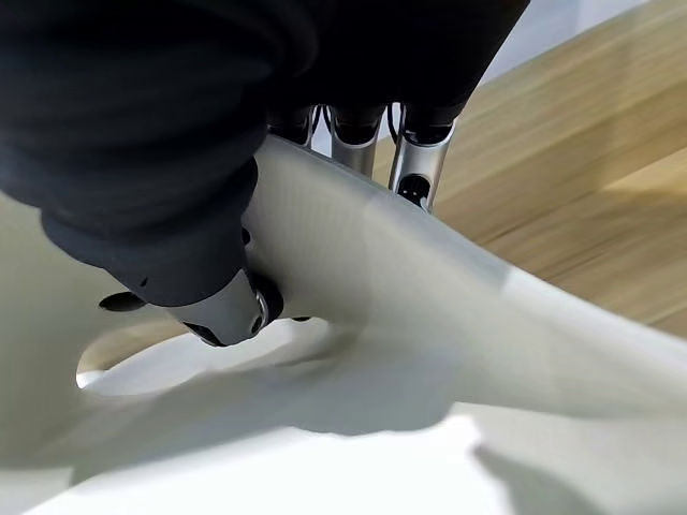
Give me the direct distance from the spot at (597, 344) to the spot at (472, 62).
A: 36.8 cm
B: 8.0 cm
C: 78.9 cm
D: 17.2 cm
B
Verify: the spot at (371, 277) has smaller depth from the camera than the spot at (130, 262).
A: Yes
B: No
B
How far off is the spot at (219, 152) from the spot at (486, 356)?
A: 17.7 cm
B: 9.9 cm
B
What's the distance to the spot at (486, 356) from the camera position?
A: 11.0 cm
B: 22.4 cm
A
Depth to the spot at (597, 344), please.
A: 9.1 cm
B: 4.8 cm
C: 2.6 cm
A
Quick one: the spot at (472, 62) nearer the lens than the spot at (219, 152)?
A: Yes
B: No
B
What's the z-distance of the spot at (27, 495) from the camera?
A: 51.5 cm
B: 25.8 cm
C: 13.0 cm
C
